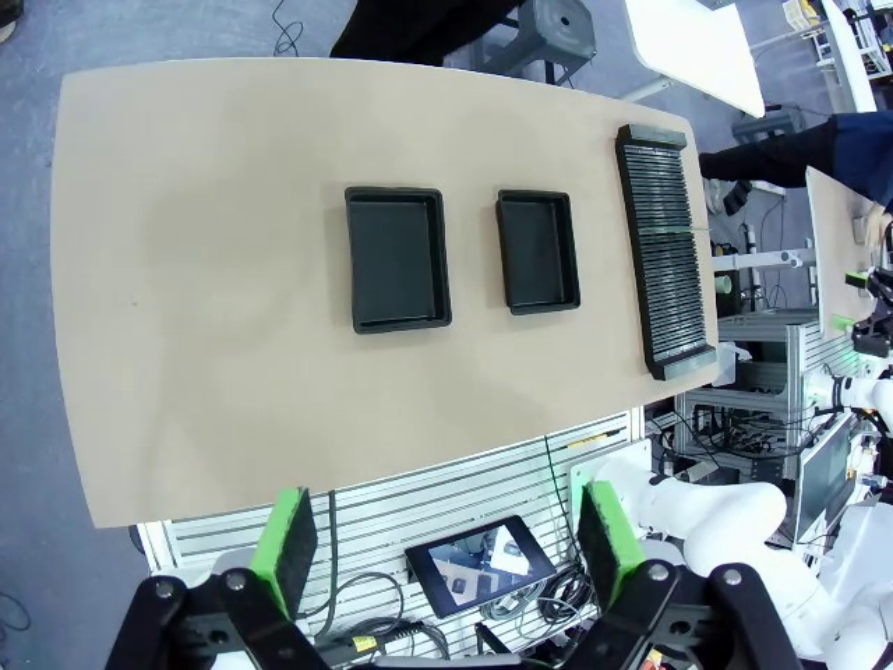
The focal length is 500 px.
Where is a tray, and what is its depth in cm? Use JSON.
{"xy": [395, 224], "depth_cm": 67.9}
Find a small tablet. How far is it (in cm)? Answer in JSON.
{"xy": [469, 568], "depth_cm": 83.3}
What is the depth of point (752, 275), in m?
2.590
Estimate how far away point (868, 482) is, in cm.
194.7
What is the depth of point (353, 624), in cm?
80.4
